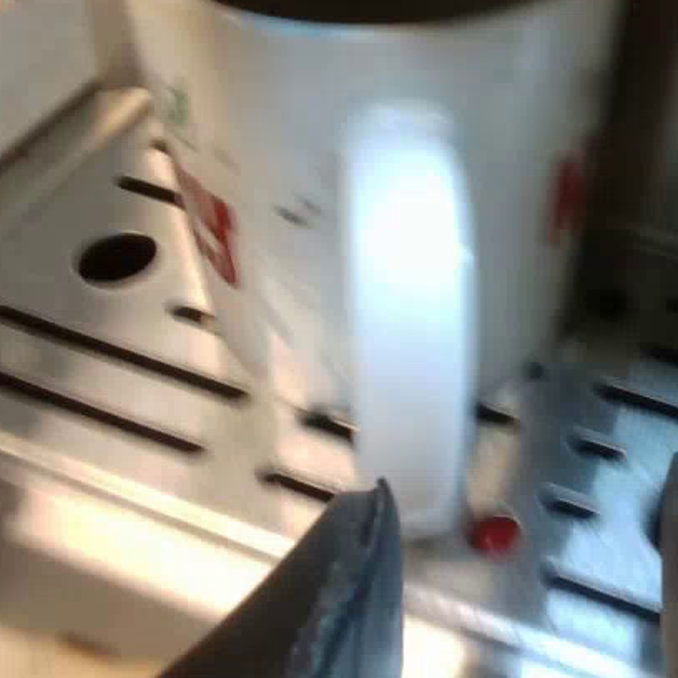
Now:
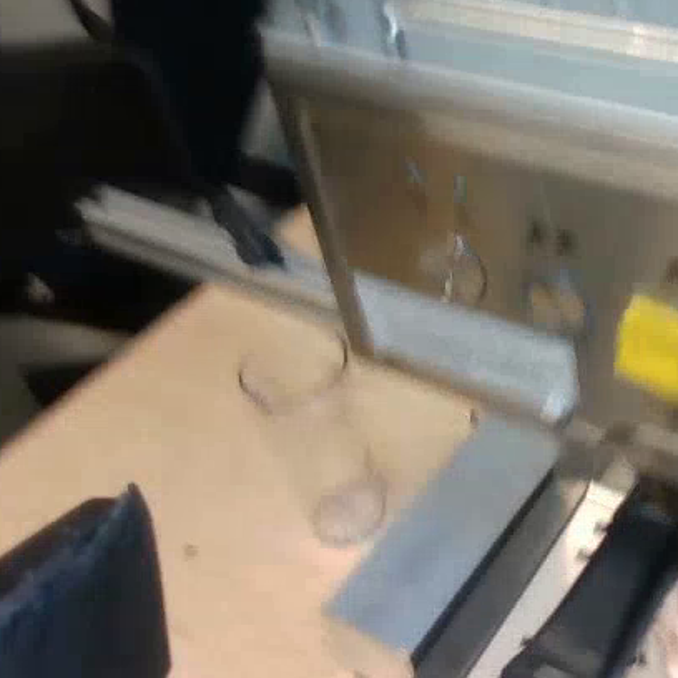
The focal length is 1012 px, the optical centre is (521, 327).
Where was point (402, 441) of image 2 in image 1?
out of view
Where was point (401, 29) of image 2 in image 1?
out of view
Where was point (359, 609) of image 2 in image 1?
out of view
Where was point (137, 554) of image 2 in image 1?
on the gripper
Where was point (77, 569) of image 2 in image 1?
out of view
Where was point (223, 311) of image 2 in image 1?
out of view
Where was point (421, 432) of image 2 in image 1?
out of view
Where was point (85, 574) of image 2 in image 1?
out of view
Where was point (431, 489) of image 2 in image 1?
out of view
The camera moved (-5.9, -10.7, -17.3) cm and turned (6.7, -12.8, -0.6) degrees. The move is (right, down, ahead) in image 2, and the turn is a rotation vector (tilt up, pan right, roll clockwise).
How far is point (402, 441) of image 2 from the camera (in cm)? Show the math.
Same point in image 1: out of view, so can't triangulate
Depth ~ 60.1 cm
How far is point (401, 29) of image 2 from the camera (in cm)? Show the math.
Same point in image 1: out of view, so can't triangulate
Depth ~ 26.8 cm
